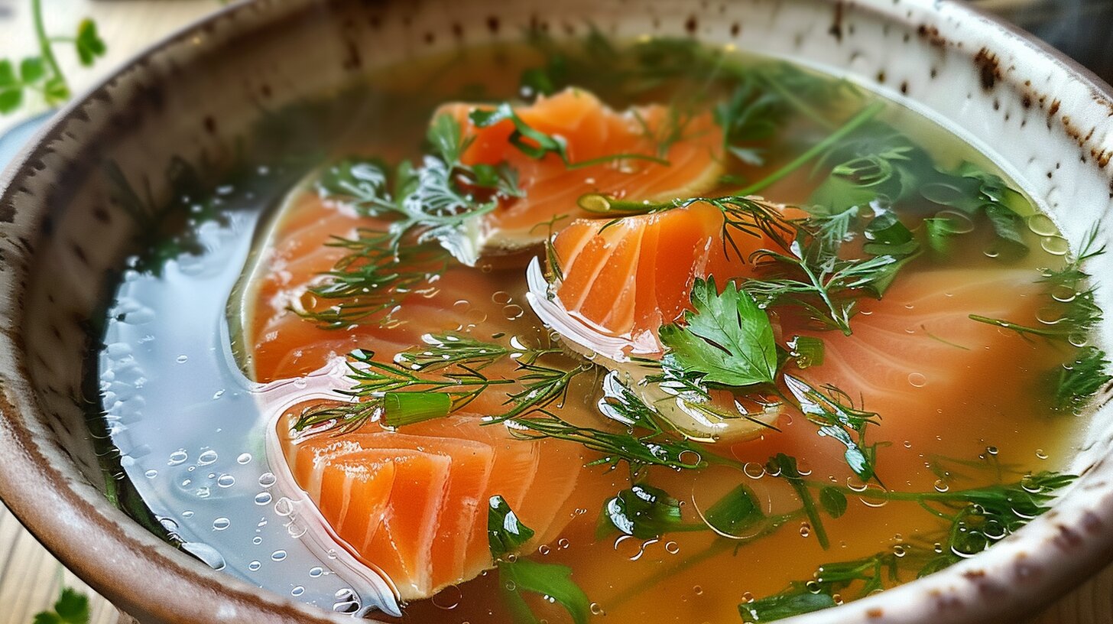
(1) How wide does the green herb garnish near 722,338 measure? Use a full sentence.
Solution: The span of the green herb garnish near 722,338 from edge to edge is 0.017 metres.
(2) Where along the depth axis is the green herb garnish near 722,338, counting from the camera? Use a full sentence.
Solution: The camera sees the green herb garnish near 722,338 at a depth of 0.212 metres.
(3) how far between the green herb garnish near 722,338 and the dill sprig near 397,397
Use a full sentence.
Solution: Going straight from the green herb garnish near 722,338 to the dill sprig near 397,397 covers 0.055 metres.
